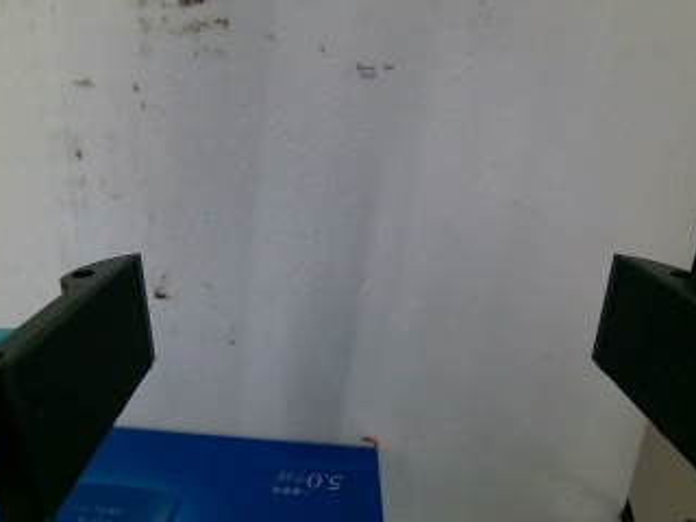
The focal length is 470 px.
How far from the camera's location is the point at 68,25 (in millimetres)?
197

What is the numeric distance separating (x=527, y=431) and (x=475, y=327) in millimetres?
68

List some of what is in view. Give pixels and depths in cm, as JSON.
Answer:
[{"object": "blue box", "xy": [229, 490], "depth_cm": 21.5}]

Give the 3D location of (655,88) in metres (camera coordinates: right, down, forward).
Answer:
(0.133, -0.075, 0.208)

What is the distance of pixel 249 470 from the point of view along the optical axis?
0.745ft

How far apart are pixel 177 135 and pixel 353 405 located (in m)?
0.159

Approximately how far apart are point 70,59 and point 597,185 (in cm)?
24.2

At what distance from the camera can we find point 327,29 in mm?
200

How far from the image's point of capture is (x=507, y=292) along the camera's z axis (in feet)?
0.761

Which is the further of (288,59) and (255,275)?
(255,275)

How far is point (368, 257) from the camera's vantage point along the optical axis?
0.226 metres

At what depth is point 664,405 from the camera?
0.084 metres

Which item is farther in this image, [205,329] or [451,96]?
[205,329]

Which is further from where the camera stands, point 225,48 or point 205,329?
point 205,329

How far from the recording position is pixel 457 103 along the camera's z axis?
0.208 m

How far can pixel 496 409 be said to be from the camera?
249 millimetres

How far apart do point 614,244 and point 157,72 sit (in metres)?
0.223

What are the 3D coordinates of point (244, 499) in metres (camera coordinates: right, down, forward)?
(-0.047, 0.108, 0.211)
